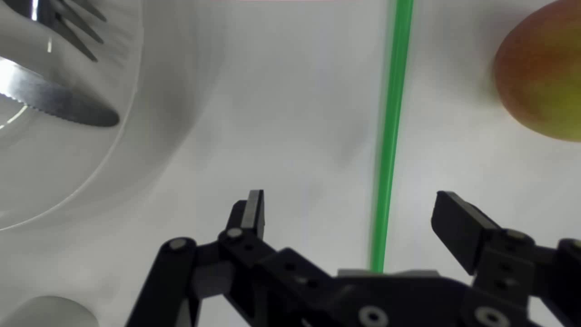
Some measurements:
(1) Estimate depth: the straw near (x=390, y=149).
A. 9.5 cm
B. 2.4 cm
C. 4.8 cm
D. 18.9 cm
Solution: D
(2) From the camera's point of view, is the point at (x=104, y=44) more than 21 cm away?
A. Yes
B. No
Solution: B
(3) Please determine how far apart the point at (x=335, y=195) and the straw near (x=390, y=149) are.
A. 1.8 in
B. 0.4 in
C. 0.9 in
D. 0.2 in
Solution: A
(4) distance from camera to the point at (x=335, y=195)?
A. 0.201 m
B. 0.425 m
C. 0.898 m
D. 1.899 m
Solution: A
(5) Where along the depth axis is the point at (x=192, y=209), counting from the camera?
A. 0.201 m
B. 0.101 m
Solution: A
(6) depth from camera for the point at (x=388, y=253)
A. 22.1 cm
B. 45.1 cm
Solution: A
